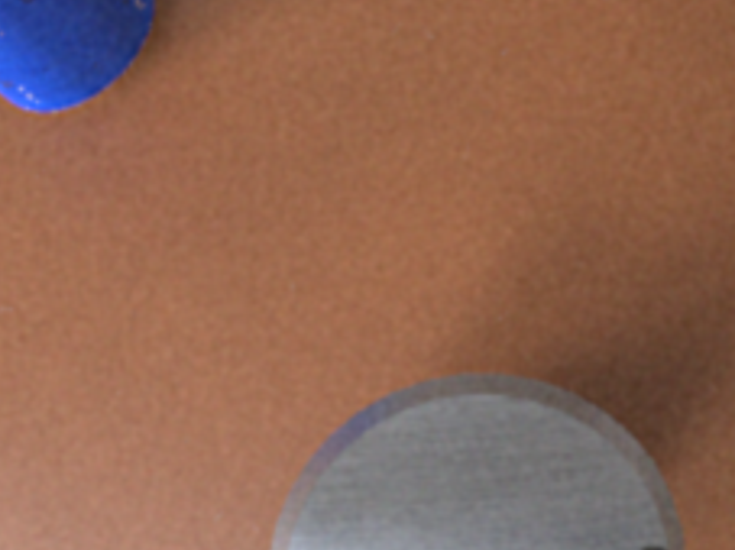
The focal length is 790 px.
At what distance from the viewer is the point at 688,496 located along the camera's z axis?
0.726ft

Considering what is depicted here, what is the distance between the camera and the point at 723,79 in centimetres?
24.8

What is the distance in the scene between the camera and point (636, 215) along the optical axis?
0.24 metres

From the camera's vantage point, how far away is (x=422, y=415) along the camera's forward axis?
13.0 centimetres

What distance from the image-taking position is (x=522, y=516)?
12.4 centimetres

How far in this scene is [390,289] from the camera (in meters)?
0.25

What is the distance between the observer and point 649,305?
236 millimetres

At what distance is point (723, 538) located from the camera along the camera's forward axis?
21.7 cm

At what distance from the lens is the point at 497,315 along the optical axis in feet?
0.79
